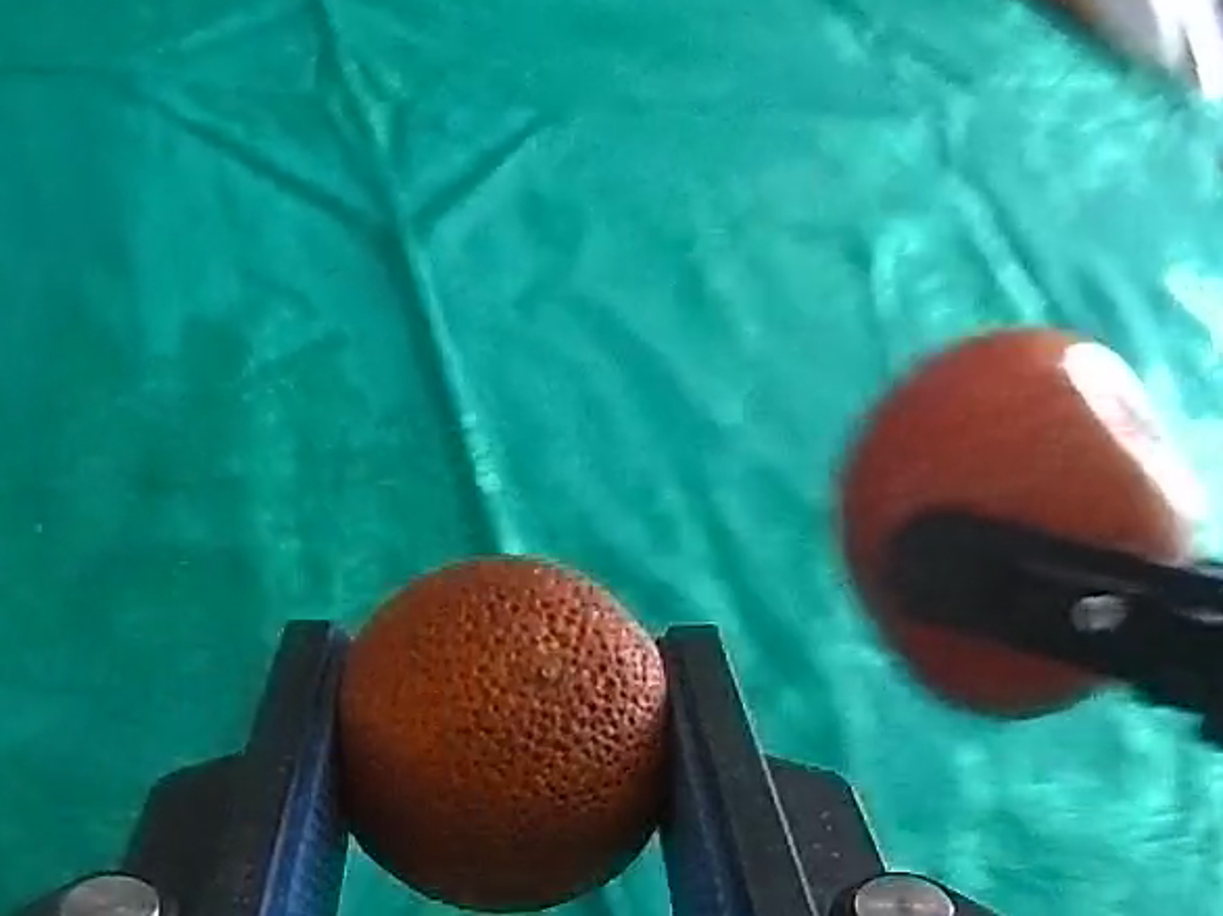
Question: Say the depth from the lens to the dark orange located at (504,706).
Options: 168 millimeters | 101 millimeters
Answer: 101 millimeters

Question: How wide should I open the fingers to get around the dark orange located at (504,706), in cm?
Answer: 2.8 centimeters

